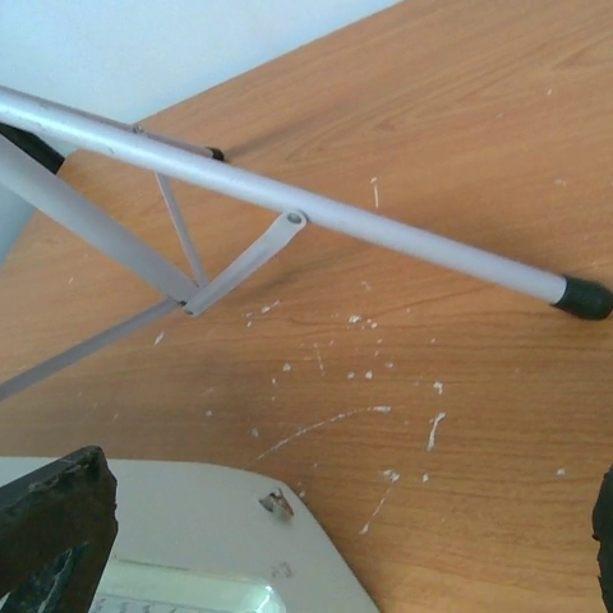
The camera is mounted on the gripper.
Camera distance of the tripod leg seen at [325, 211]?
I'd say 21.9 centimetres.
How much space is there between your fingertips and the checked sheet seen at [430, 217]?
No checked sheet in view, so I can't say.
